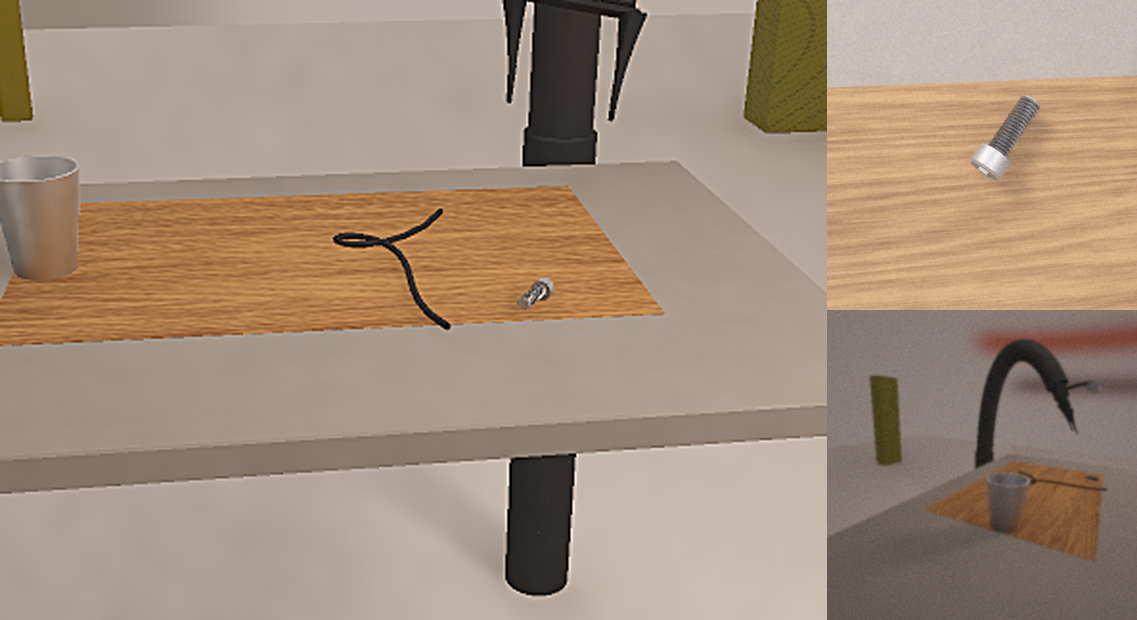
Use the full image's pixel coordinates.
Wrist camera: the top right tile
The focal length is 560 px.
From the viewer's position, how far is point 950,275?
0.921 ft

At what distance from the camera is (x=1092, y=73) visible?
0.307 metres

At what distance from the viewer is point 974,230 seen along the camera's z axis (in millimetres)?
285

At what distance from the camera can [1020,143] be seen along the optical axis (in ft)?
0.968

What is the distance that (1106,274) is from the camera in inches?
11.61

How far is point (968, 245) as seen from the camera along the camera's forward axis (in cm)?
28.4

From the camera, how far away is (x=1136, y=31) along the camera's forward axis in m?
0.315

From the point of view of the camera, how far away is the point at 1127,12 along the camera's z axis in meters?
0.315

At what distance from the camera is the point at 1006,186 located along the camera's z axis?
11.45 inches
